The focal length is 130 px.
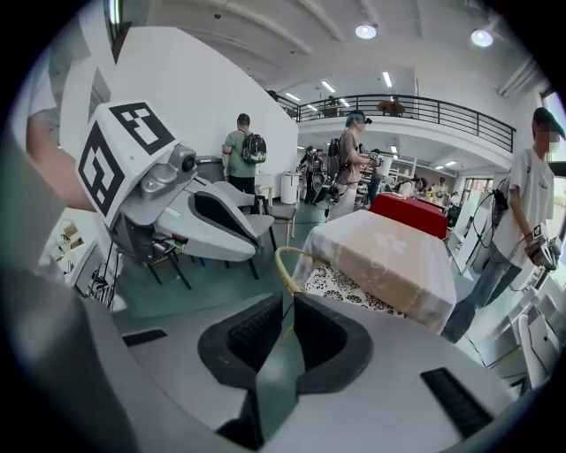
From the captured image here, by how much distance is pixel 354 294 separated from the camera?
0.50 meters

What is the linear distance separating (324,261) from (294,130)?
3.83 metres

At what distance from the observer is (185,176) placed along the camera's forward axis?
0.11 metres

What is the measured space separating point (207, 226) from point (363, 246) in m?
0.55

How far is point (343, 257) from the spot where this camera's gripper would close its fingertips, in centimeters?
46.5

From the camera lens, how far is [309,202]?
3365 mm

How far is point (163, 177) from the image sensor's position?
0.280 ft

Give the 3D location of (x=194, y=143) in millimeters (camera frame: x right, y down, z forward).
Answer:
(-1283, -1180, 1504)

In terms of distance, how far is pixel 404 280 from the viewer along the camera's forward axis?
320 millimetres

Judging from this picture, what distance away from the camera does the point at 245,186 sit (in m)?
2.02

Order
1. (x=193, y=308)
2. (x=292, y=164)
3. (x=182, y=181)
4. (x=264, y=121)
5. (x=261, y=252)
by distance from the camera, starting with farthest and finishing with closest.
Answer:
(x=292, y=164) → (x=264, y=121) → (x=261, y=252) → (x=193, y=308) → (x=182, y=181)

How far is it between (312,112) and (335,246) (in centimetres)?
574.9

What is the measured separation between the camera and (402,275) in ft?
1.09

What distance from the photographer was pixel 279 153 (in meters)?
2.96

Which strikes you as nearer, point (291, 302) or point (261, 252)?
point (291, 302)

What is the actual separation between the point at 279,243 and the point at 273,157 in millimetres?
2158

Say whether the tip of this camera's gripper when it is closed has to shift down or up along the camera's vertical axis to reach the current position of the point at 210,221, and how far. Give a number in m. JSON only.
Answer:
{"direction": "up", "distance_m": 0.058}

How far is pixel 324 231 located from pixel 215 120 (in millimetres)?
2318

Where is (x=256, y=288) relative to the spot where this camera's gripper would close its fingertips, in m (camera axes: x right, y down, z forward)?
(-0.229, 0.464, 0.933)

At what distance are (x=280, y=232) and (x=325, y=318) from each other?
6.203ft

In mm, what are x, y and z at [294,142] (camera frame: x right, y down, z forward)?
(261, -2294, 3298)

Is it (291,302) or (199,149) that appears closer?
(291,302)

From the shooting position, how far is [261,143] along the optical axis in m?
1.76

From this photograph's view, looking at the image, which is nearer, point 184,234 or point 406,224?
point 184,234

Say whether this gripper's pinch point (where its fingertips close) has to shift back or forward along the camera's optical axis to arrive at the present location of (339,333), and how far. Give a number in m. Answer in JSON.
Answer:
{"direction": "back", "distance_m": 0.051}

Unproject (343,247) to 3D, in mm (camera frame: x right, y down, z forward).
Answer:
(230, 80, 493)

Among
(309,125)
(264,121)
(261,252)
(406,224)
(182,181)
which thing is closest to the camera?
(182,181)
